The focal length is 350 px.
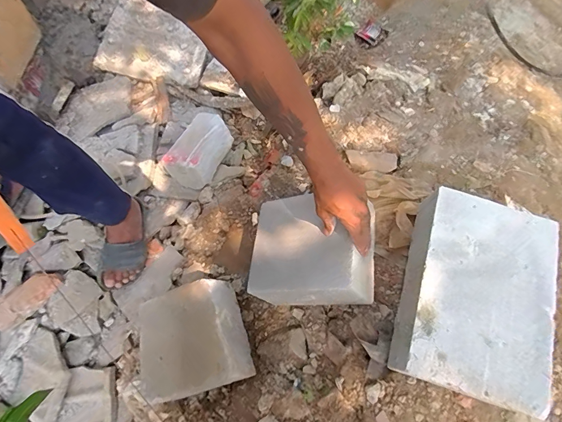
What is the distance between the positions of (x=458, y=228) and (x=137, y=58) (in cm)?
108.9

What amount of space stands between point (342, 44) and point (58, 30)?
90.5 cm

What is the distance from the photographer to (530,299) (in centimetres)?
52.7

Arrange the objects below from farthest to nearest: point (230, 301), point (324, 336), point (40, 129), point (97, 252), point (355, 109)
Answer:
point (97, 252), point (355, 109), point (230, 301), point (324, 336), point (40, 129)

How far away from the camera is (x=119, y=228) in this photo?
34.28 inches

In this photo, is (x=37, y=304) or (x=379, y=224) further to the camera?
(x=37, y=304)

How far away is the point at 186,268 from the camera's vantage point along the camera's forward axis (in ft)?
2.88

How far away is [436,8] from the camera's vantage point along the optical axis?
1064 mm

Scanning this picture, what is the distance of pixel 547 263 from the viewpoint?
0.54 m

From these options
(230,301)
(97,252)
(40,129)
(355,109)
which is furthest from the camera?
(97,252)

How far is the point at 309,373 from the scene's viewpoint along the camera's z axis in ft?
2.16

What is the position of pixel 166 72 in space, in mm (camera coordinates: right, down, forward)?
(-374, -453, 1139)

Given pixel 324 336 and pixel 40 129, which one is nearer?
pixel 40 129

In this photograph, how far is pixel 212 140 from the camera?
0.93 meters

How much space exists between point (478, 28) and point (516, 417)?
97.9 cm

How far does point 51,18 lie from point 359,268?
1216 millimetres

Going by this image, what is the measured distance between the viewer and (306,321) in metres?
0.70

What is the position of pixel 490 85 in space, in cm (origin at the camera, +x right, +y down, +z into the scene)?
(53.9, -32.3, 88.4)

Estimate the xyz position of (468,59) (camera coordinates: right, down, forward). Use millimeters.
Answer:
(523, -422, 957)

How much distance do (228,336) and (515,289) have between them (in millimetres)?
496

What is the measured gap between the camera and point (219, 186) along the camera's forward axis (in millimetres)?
955

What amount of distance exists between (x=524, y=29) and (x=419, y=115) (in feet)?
1.62

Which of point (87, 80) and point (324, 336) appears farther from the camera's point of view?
point (87, 80)
